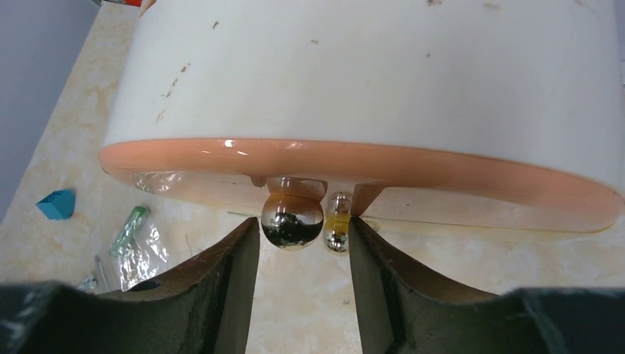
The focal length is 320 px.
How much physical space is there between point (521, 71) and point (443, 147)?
0.027 metres

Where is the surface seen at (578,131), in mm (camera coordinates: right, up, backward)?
(67, 12, -79)

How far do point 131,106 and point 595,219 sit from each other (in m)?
0.149

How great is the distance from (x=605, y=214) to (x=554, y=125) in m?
0.039

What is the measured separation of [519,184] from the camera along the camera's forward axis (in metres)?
0.077

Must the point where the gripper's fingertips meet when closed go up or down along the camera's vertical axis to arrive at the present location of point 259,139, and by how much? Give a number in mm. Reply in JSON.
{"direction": "up", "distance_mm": 30}

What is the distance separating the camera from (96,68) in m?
0.499

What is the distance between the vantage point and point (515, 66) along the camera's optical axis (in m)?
0.074

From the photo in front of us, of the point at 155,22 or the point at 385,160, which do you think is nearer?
the point at 385,160

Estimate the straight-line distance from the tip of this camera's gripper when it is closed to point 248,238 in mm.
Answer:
38

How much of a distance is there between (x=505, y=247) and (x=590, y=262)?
0.060 m

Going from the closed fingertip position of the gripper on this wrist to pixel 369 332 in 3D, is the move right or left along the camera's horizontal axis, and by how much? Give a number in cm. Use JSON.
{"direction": "right", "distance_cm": 2.2}

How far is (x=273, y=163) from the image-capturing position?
0.080 metres

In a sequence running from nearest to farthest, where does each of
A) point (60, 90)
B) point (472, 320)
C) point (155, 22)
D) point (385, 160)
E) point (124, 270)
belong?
point (472, 320)
point (385, 160)
point (155, 22)
point (124, 270)
point (60, 90)

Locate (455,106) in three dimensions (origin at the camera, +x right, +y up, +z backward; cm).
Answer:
(3.2, 1.6, -7.2)

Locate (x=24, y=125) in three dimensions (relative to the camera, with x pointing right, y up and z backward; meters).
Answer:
(-0.492, 0.091, -0.538)

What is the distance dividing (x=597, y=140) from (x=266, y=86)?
87 mm

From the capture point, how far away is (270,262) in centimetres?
34.0

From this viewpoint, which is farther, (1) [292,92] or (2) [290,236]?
(2) [290,236]

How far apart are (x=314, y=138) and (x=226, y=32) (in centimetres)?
4.2

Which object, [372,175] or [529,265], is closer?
[372,175]

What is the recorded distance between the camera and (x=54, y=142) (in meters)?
0.497

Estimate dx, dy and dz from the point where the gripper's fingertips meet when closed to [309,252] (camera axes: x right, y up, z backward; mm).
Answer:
(0, -55, -180)

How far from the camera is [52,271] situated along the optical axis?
0.444m

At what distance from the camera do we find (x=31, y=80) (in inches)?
20.65

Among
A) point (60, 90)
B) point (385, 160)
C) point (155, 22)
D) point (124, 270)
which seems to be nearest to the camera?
point (385, 160)

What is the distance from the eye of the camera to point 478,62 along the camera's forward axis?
2.86 inches
